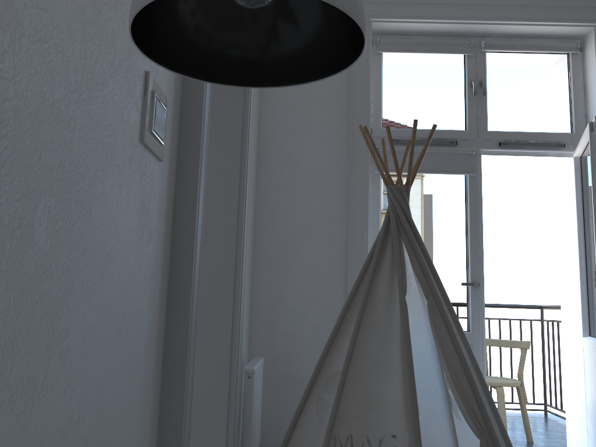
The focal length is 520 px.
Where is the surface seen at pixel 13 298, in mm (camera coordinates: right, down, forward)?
(-284, 70, 515)

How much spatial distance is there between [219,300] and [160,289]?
898 mm

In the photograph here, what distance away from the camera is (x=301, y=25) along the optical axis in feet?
1.71

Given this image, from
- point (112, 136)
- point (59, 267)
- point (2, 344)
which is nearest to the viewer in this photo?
point (2, 344)

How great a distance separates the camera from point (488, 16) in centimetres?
292

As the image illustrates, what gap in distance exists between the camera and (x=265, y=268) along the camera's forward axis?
2.76 meters

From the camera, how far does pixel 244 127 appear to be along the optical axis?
2030 mm

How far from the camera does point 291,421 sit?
2.01m

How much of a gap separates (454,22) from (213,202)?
1885 millimetres

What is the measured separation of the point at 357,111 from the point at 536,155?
1091 millimetres

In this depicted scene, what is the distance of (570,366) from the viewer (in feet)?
10.1

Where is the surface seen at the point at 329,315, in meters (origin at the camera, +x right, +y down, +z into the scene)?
(0.16, 0.46, 2.71)

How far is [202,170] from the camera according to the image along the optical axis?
1.17 meters

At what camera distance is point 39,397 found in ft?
1.88

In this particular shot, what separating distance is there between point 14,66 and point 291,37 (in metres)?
0.27

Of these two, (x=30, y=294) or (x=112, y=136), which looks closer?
(x=30, y=294)

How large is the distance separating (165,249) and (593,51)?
2891 millimetres

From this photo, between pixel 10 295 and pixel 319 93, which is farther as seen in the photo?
pixel 319 93

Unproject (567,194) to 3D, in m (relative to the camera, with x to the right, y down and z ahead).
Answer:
(1.66, -0.21, 3.17)

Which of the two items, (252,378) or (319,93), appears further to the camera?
(319,93)

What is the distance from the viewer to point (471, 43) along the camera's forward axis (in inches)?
119

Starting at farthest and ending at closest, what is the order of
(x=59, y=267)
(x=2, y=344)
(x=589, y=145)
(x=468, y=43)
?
(x=468, y=43) → (x=589, y=145) → (x=59, y=267) → (x=2, y=344)

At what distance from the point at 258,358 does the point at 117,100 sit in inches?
72.3
